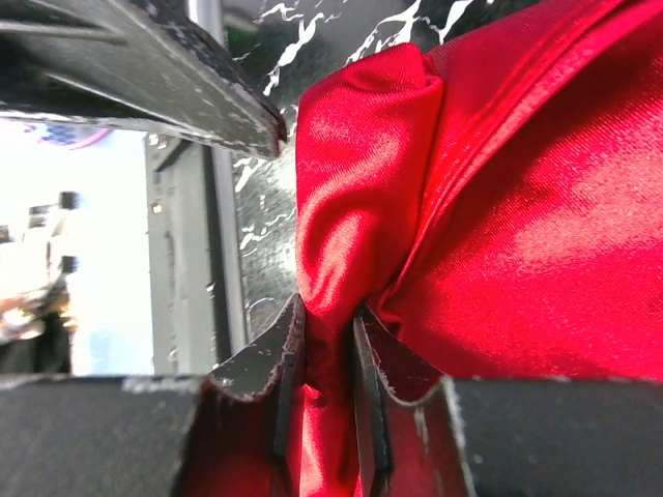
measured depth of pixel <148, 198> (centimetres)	35.0
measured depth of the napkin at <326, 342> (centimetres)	12.4
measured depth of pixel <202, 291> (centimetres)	27.1
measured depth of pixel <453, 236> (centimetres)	11.9
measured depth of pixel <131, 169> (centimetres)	40.5
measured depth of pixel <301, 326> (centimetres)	11.8
